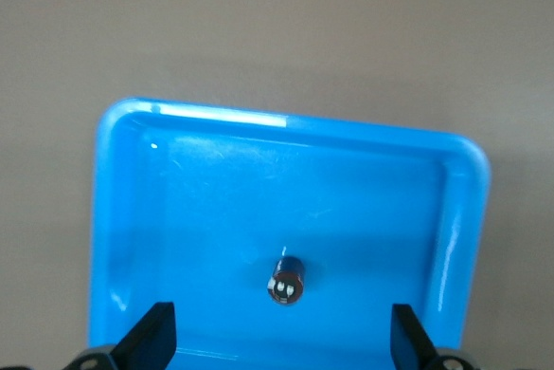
remaining stroke from the fingertips to the capacitor:
13.8 cm
